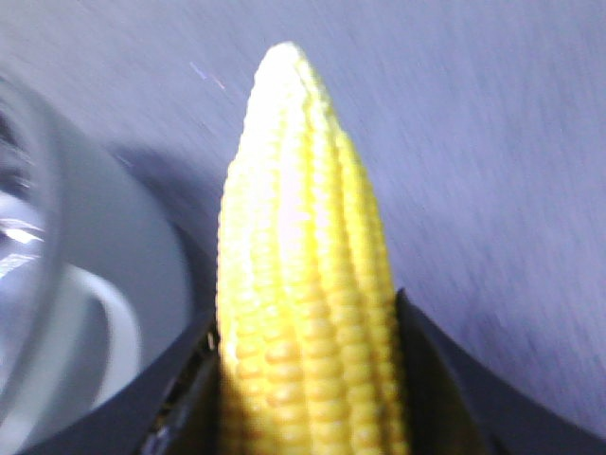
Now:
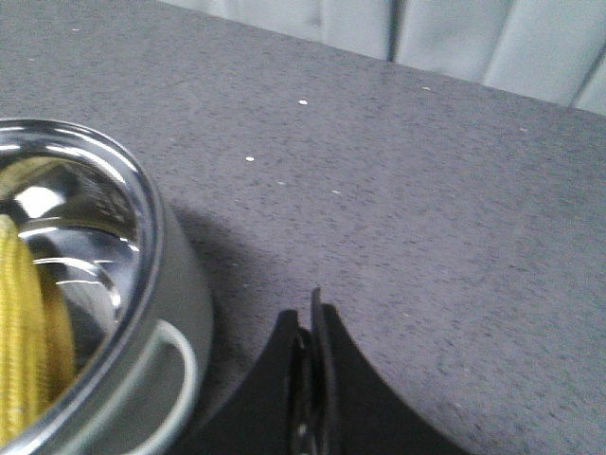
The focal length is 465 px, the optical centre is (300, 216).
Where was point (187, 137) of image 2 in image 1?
[126, 62]
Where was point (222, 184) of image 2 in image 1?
[172, 106]
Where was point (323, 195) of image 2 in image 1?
hidden
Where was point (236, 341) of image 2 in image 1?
hidden
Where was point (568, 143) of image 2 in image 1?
out of view
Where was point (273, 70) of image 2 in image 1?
out of view
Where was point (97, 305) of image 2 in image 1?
hidden
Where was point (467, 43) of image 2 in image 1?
out of view
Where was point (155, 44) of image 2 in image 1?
out of view
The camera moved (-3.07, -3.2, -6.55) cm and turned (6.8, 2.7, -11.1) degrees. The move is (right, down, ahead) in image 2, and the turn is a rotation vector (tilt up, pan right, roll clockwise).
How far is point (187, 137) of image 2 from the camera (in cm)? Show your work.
Match in image 1: (126, 62)
Lens distortion: small
Without the rotation = (126, 62) rotated by (-6.8, -2.7, 11.1) degrees = (135, 87)
Parallax in x = 135 − 187 = -52 px
Pixels from centre = 135 − 300 = -165 px
Depth = (focal length × move right − pixels from centre × move ahead) / parallax = (465 × (-3.07) − (-165) × (-6.55)) / (-52) = (-1427.55 − 1080.75) / (-52) = -2508.3 / (-52) = 48.2 cm
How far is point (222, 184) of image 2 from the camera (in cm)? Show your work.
Match in image 1: (172, 106)
Lens distortion: small
Without the rotation = (172, 106) rotated by (-6.8, -2.7, 11.1) degrees = (170, 137)
Parallax in x = 170 − 222 = -52 px
Pixels from centre = 170 − 300 = -130 px
Depth = (focal length × move right − pixels from centre × move ahead) / parallax = (465 × (-3.07) − (-130) × (-6.55)) / (-52) = (-1427.55 − 851.5) / (-52) = -2279.05 / (-52) = 43.8 cm
